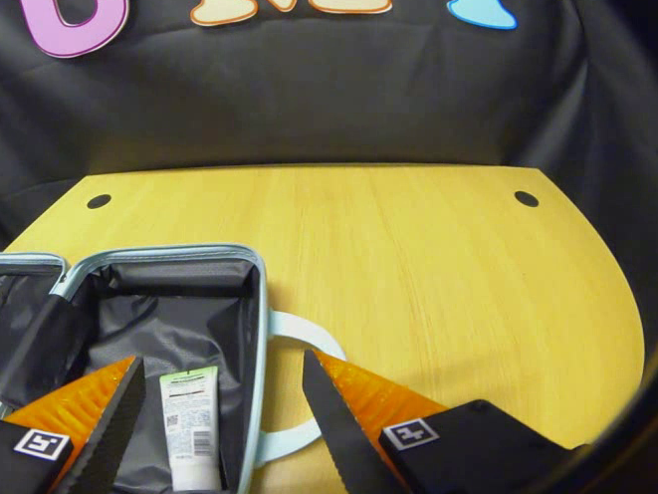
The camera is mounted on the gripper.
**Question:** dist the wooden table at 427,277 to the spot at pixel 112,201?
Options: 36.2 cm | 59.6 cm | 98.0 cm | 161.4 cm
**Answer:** 59.6 cm

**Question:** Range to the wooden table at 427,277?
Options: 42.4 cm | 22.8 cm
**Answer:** 42.4 cm

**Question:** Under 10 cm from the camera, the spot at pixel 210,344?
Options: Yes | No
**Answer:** No

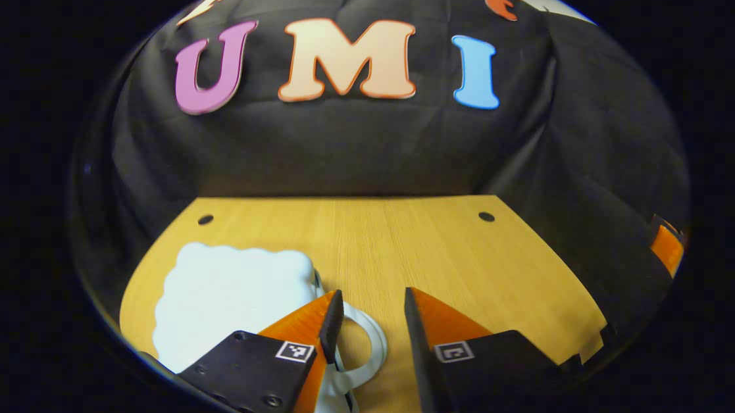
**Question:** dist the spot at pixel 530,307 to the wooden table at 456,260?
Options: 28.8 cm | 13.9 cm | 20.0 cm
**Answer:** 20.0 cm

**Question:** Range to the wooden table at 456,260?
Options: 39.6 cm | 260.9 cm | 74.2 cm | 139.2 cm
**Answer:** 39.6 cm

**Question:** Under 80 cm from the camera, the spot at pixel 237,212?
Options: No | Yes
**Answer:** Yes

